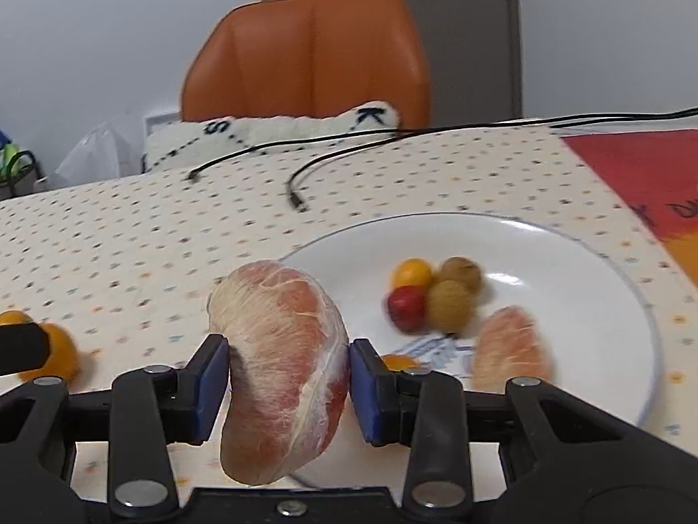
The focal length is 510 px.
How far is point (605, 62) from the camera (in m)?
1.065
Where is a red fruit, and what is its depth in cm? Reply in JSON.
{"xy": [407, 306], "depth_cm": 26.0}
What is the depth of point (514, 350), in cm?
21.4
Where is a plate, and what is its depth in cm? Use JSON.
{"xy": [595, 325], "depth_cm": 21.7}
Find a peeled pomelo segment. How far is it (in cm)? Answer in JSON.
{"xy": [286, 334], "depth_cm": 13.7}
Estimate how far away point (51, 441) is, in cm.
6.9
